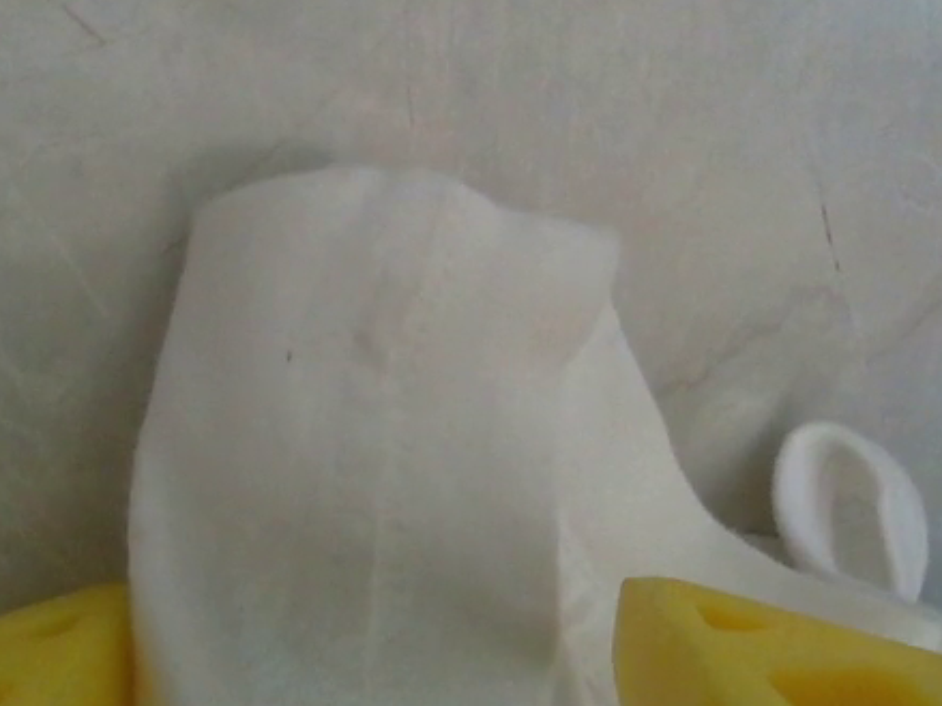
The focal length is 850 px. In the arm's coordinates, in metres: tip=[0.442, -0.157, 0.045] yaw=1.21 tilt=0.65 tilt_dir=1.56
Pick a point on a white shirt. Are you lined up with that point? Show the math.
White shirt: pixel (372, 475)
Where the gripper would land if it went straight down: (387, 624)
Error right in the picture ≈ 0.000 m
Error up in the picture ≈ 0.017 m
Picture right, in the arm's axes = (cos(yaw), sin(yaw)) = (cos(1.21), sin(1.21)) = (0.353, 0.936)
Picture up, in the arm's axes = (-sin(yaw), cos(yaw)) = (-0.936, 0.353)
Move = error right × picture right + error up × picture up = 0.000 × (0.353, 0.936) + 0.017 × (-0.936, 0.353) = (-0.016, 0.006) m
Target = tip + move = (0.442, -0.157) + (-0.016, 0.006) = (0.426, -0.151) m
Distance to move = √((-0.016)² + 0.006²) = 0.017 m
Lined up (within 0.02 m)? 0.017 < 0.02, so yes
